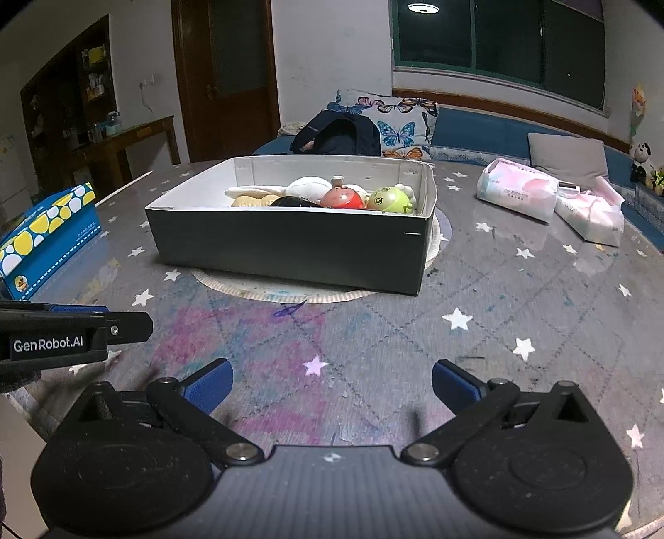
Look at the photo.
1. How far away does the surface at (x=342, y=333) sit from the point where this was shot?
1) 4 in
2) 13 in
3) 9 in
4) 6 in
3
2. If you measured straight from the surface at (x=211, y=343) to the surface at (x=572, y=142) with a ruler, what would you get?
1) 83 in
2) 152 in
1
3. Based on this photo, what's the distance between the surface at (x=383, y=281) and the surface at (x=257, y=331)?
1) 6 in
2) 9 in
3) 4 in
3
4. How far is the surface at (x=191, y=413) located from the surface at (x=175, y=163)?
1) 1078 in
2) 237 in
3) 111 in
4) 505 in
3
5. Tell me: the surface at (x=191, y=413) or the surface at (x=572, y=142), which is nearer the camera?
1) the surface at (x=191, y=413)
2) the surface at (x=572, y=142)
1
6. i need the depth for the surface at (x=257, y=331)
1) 9 in
2) 14 in
1
